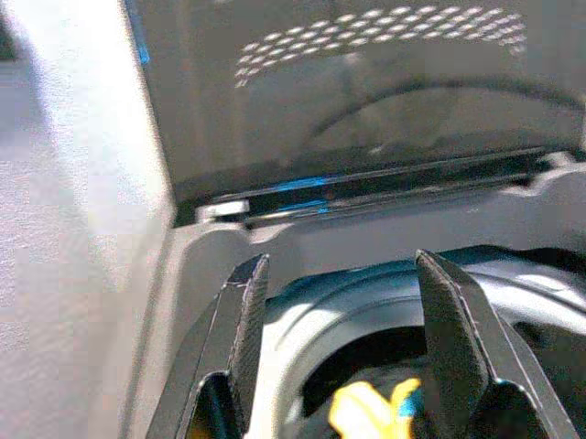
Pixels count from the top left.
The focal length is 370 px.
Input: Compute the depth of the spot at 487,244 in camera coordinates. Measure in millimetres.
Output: Approx. 413 millimetres.
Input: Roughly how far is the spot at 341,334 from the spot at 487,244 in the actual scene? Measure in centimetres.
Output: Approx. 20.6 centimetres.
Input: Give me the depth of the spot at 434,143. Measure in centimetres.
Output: Approx. 39.5 centimetres.
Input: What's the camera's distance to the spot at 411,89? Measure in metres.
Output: Approx. 0.365 metres.
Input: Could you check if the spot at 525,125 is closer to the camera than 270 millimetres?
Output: No.
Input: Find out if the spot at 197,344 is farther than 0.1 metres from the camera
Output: No.
